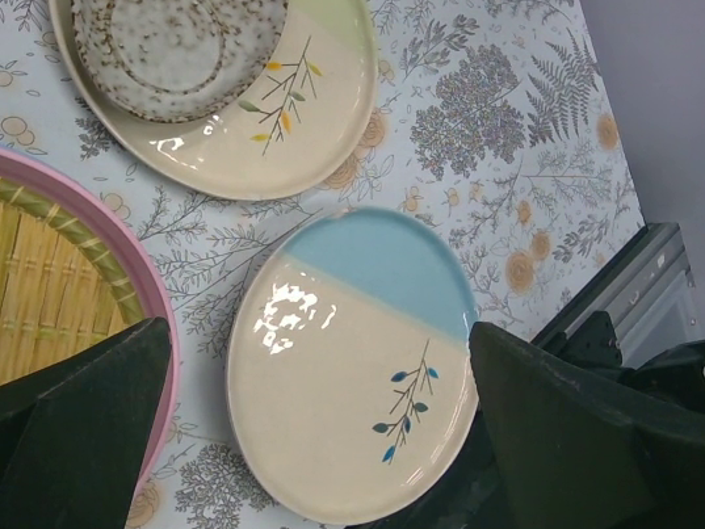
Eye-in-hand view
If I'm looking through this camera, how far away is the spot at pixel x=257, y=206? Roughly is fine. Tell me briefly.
Somewhere near 33 cm.
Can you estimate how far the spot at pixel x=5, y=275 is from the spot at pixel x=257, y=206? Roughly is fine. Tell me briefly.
Roughly 15 cm.
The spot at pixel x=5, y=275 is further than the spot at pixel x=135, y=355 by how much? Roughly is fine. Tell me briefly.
About 9 cm further away.
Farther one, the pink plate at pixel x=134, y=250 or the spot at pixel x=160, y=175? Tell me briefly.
The spot at pixel x=160, y=175 is further.
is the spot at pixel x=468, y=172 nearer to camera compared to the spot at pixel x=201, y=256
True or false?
False
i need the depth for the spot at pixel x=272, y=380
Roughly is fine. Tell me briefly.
Its depth is about 30 cm.
